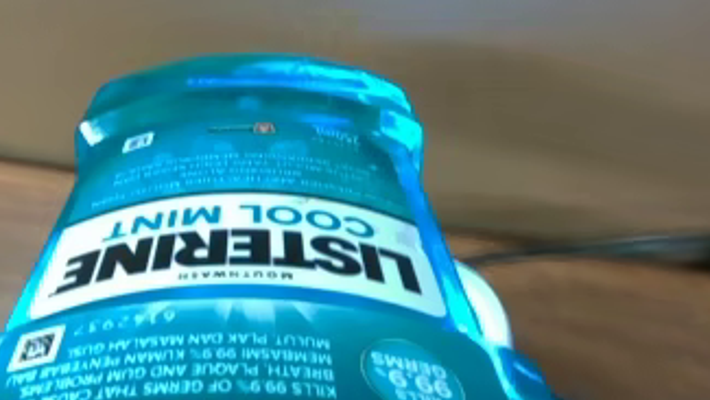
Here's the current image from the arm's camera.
Query: What is the distance between the camera and the spot at pixel <95, 75>? Use inches. Leave out the unit.
Result: 12
Query: Looking at this photo, what's the depth of the spot at pixel <597, 372>? Use inches. Leave out the unit.
Result: 12
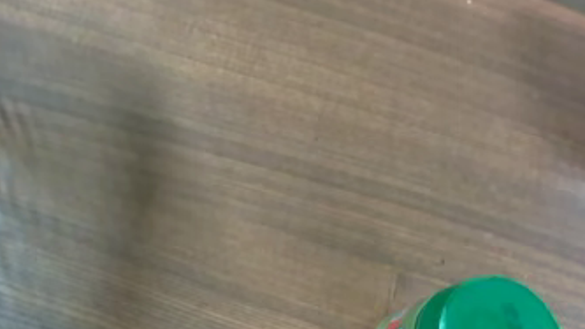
Query: What is the distance between the camera and the spot at pixel <570, 125>? Use inches. Leave out the unit.
Result: 19
Query: Looking at this photo, what's the depth of the spot at pixel <364, 254>? Use inches. Leave out the unit.
Result: 15
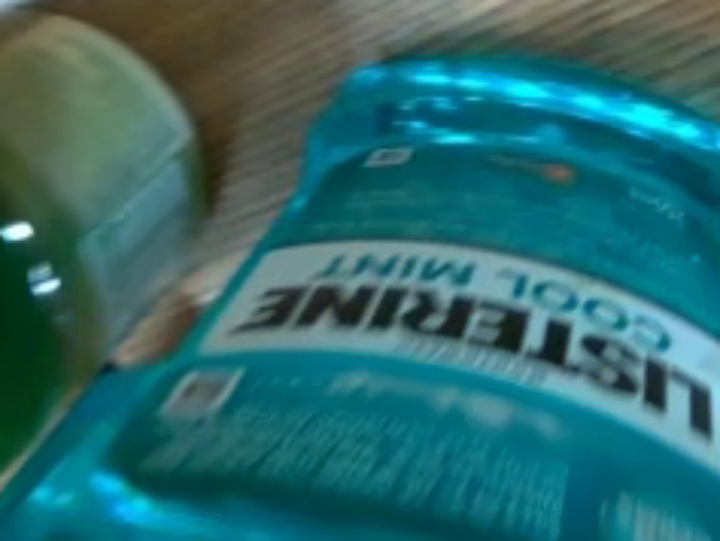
Query: What is the distance between the camera and the spot at pixel <274, 493>? Use inches. Leave out the unit.
Result: 3
Query: Looking at this photo, what's the depth of the spot at pixel <31, 217>? Use inches. Leave out the unit.
Result: 6
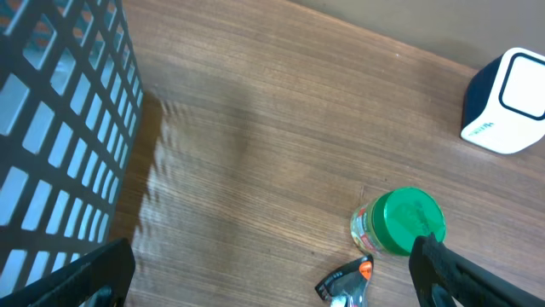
Query: What is the distance between the camera and the spot at pixel <164, 193>? Use inches. Leave out the unit.
Result: 13
Query: Looking at this photo, what's the depth of the spot at pixel <410, 229>? Use inches. Leave out the unit.
Result: 10
